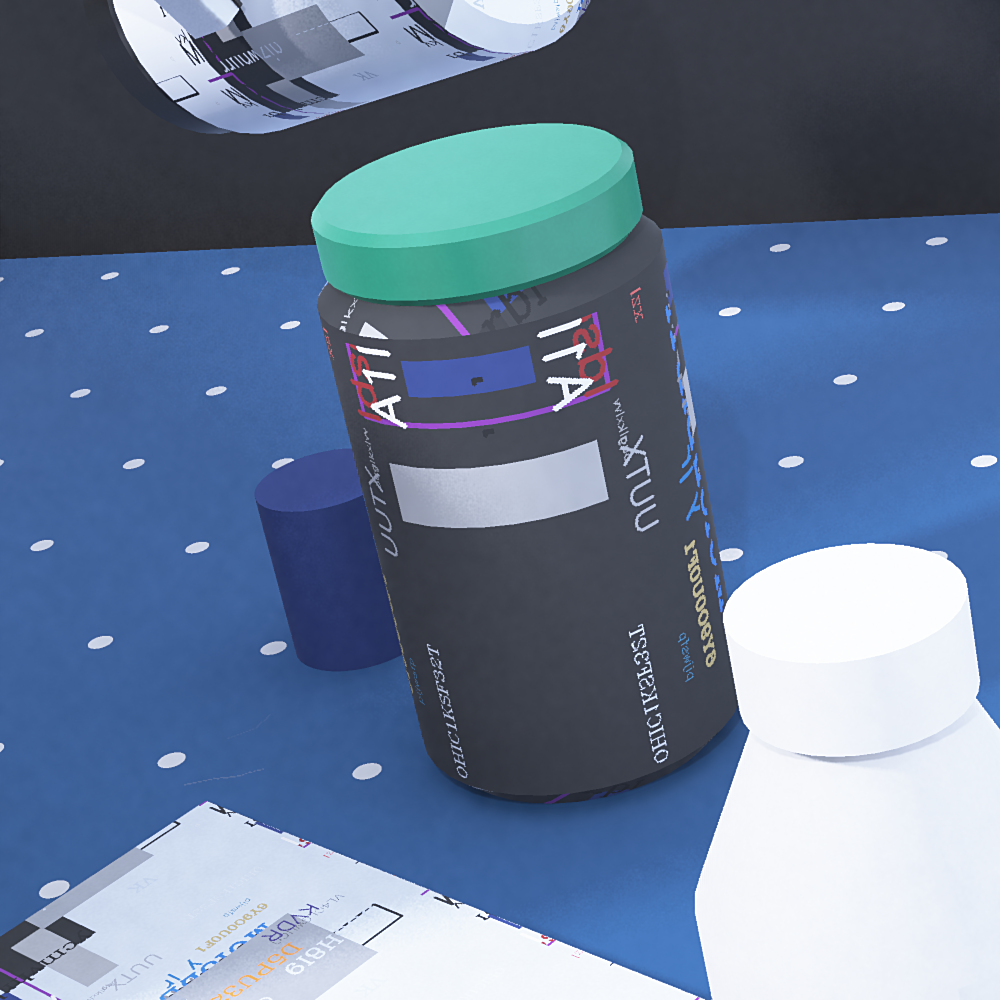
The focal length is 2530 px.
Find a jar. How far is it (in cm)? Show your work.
Position in the image: (529, 458)
Endpoints: (464, 133), (585, 800)
Size in pixels = √((585 − 464)² + (800 − 133)²) = 678 px
True size ≈ 14.3 cm
Distance from the camera = focal length × true size ÷ size in pixels = 2530 × 14.3 ÷ 678 = 53.4 cm
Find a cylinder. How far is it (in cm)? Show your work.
Position in the image: (327, 563)
Endpoints: (299, 458), (352, 669)
Size in pixels = √((352 − 299)² + (669 − 458)²) = 218 px
True size ≈ 5.4 cm
Distance from the camera = focal length × true size ÷ size in pixels = 2530 × 5.4 ÷ 218 = 62.7 cm
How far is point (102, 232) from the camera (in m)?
0.987
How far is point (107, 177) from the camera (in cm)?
97.4
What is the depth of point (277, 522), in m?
0.600
